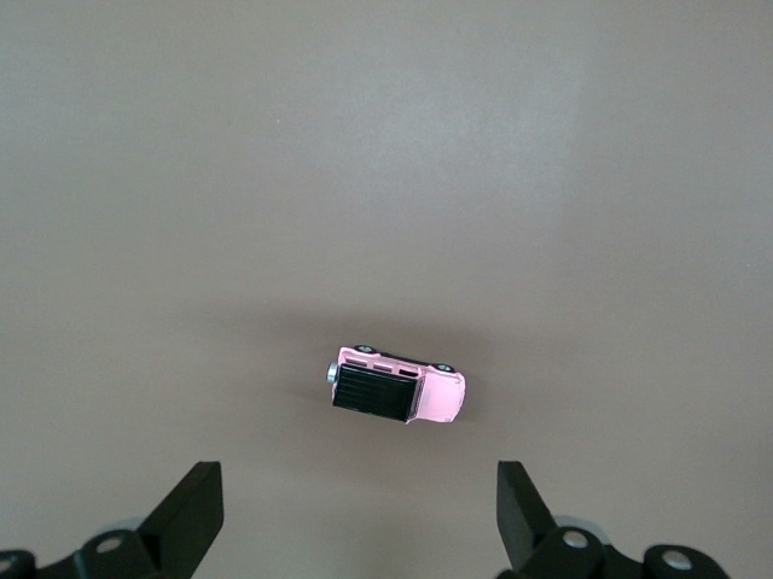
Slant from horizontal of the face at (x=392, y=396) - 1°
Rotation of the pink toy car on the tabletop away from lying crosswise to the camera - 13°
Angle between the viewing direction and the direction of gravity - 10°
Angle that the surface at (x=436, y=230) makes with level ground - 0°
